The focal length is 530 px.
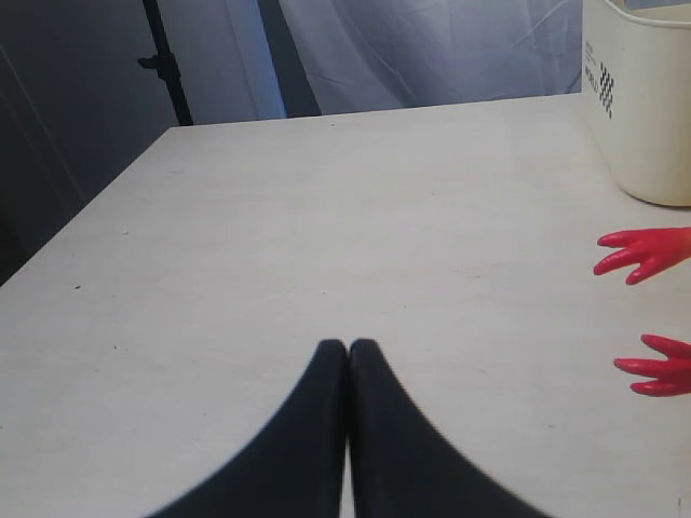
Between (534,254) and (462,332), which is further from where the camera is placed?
(534,254)

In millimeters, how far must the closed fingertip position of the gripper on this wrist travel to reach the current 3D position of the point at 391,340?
238

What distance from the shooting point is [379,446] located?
0.075 metres

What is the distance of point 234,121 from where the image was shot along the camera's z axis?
1.214 meters

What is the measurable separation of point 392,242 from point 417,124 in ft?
0.776

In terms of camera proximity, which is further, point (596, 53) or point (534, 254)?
point (596, 53)

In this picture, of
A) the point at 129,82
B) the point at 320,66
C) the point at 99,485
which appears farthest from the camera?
the point at 129,82

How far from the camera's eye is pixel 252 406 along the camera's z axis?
0.327 m

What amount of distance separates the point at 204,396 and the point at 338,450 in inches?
11.22

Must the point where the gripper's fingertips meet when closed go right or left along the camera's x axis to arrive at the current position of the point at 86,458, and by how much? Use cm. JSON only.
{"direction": "left", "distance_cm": 15.3}

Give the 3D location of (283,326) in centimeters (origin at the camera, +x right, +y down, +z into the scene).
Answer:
(-4.4, 6.6, 38.0)

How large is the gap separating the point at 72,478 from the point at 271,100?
35.79 inches

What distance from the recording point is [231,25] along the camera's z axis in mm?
1046

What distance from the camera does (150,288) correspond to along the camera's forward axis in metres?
0.443

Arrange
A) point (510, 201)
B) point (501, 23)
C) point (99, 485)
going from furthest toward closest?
1. point (501, 23)
2. point (510, 201)
3. point (99, 485)

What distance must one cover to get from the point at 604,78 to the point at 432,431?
0.465 meters

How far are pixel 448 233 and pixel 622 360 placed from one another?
0.551 ft

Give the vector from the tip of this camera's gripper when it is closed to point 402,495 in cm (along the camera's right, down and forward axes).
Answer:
(0.5, -0.2, -5.7)

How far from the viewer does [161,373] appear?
36.1 cm

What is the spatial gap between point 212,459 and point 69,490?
81mm

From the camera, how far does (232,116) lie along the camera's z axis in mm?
1204

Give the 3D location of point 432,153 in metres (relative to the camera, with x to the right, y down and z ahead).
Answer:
(0.093, -0.085, 0.562)

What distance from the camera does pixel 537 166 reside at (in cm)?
50.4

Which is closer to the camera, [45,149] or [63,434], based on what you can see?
[63,434]

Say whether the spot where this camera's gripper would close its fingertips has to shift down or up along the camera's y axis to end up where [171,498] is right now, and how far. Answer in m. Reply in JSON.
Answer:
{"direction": "down", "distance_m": 0.109}

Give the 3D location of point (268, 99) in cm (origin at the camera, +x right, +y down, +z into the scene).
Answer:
(-16.0, -28.2, 111.6)

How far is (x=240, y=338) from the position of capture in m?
0.378
